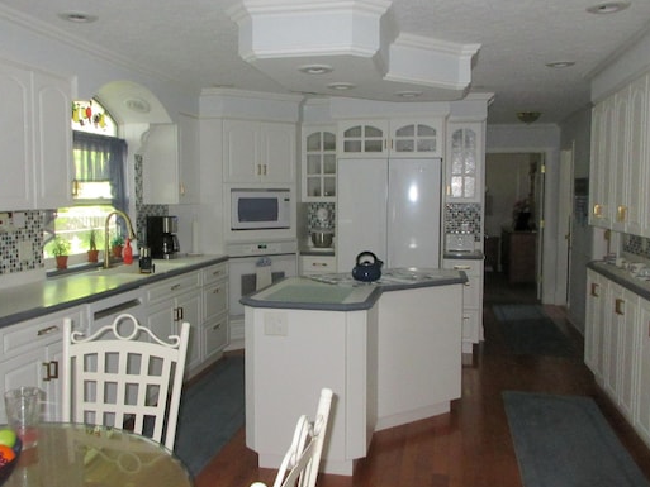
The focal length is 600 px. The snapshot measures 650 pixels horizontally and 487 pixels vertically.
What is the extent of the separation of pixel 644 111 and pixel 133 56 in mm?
3266

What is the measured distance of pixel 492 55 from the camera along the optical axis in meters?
4.00

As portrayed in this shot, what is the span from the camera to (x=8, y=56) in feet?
9.99

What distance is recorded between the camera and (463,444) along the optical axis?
3.51 m

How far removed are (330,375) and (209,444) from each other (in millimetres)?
920

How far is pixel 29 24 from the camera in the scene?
3.14 metres

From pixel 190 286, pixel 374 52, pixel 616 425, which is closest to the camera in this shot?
pixel 374 52

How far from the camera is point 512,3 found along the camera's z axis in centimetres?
292

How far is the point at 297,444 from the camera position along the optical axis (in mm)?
1143

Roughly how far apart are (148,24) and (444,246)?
3.41 metres

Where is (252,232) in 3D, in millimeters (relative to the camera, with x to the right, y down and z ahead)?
(-667, -106, 5477)

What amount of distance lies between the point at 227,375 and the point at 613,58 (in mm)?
3653

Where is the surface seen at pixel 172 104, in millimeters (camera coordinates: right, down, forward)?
(-1235, -1132, 4789)

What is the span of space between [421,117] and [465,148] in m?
0.73

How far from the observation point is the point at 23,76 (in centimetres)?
316

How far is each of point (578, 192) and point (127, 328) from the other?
5.03 m

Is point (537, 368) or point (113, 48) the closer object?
point (113, 48)

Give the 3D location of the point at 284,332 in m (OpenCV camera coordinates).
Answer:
(-0.21, 0.46, 3.11)

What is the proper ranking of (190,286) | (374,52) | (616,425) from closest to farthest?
(374,52) → (616,425) → (190,286)

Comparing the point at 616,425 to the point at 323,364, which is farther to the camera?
the point at 616,425

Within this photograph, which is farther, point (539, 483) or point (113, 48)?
point (113, 48)

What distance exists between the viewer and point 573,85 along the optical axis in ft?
16.4

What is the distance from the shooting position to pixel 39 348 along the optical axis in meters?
2.85
